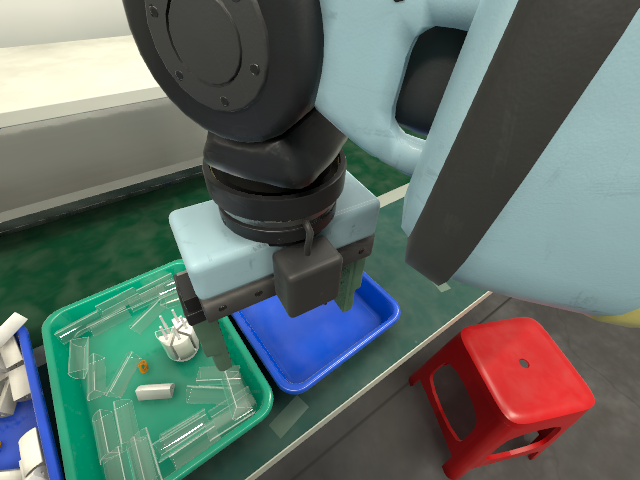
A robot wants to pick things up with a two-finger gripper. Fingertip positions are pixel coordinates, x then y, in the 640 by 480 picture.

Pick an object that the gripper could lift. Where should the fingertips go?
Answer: [[127, 389], [184, 391]]

